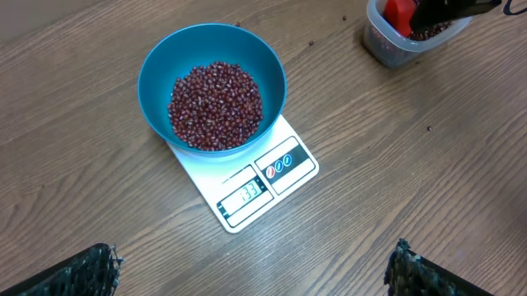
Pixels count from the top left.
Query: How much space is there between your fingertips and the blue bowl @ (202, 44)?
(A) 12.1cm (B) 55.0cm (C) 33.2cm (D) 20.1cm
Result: (C)
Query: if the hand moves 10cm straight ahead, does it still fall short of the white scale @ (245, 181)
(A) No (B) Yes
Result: (B)
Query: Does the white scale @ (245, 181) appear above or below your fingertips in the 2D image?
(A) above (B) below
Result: (A)
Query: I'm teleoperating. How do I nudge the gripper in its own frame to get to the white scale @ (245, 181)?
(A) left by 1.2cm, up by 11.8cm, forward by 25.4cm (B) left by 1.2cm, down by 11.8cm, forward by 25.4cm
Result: (B)
